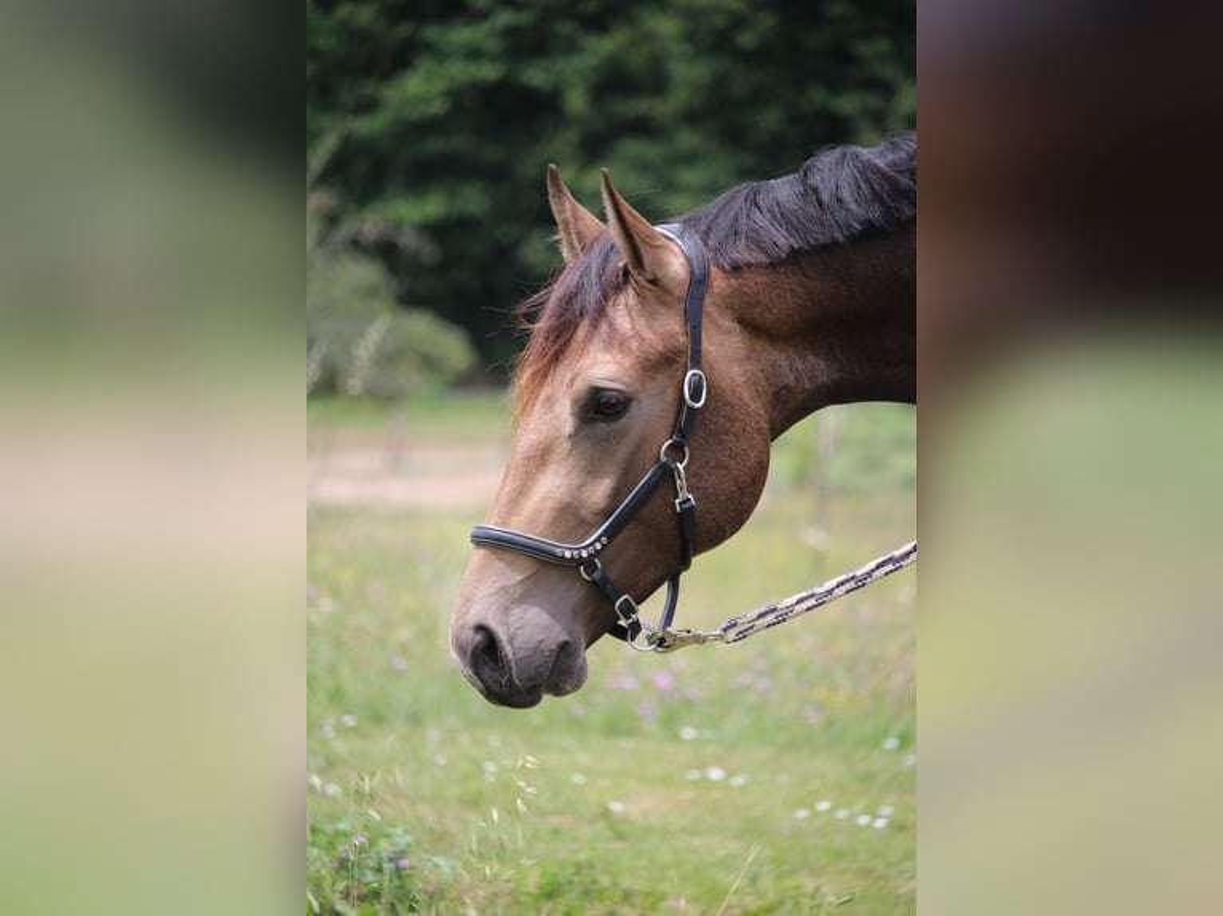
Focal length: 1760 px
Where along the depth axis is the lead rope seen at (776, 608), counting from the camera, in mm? 2215
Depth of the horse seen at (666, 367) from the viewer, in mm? 2117
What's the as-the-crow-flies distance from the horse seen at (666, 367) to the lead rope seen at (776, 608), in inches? 13.6
